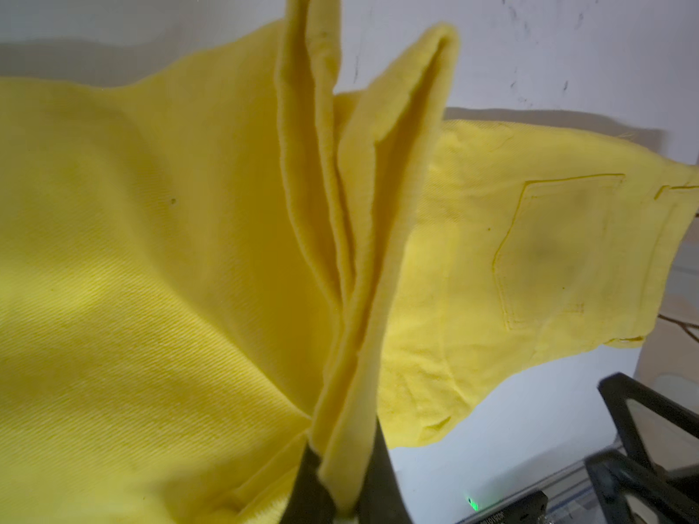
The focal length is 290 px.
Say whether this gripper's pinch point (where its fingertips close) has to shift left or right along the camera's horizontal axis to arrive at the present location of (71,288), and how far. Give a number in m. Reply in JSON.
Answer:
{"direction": "left", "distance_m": 0.117}

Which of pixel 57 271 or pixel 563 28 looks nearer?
pixel 57 271

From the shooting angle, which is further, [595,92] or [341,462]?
[595,92]

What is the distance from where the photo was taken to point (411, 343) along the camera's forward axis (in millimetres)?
230

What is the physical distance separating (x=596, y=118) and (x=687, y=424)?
9.08 inches

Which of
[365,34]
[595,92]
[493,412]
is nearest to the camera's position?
[365,34]

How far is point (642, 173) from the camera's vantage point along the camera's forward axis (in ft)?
0.890

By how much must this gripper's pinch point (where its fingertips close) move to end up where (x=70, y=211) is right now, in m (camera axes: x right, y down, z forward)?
(-0.116, -0.071, 0.028)

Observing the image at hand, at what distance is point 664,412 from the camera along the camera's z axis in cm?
18.8

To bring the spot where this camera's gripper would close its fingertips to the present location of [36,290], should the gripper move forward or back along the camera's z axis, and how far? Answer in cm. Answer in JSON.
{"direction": "forward", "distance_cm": 2.6}

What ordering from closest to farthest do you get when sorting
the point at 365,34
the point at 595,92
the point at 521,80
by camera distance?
the point at 365,34, the point at 521,80, the point at 595,92

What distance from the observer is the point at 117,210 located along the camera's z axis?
0.126m

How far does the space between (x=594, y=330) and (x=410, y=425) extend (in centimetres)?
22.9

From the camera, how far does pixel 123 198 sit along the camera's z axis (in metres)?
0.127

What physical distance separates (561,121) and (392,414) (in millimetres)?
268

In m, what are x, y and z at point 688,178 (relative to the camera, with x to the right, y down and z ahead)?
(0.327, -0.075, 0.285)

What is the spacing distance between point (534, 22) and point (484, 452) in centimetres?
38.6

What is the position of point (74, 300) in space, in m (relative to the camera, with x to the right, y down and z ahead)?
(-0.118, 0.015, 0.124)

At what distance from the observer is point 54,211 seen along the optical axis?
121 mm

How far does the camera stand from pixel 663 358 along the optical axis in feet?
1.484

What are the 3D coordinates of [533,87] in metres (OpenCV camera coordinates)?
(0.145, -0.128, 0.232)

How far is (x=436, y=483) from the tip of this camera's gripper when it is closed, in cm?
29.4

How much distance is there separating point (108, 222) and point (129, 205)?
1.1 centimetres

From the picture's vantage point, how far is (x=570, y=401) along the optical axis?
375mm

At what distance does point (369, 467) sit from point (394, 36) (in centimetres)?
21.3

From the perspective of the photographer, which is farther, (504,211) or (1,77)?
(504,211)

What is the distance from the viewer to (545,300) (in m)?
0.271
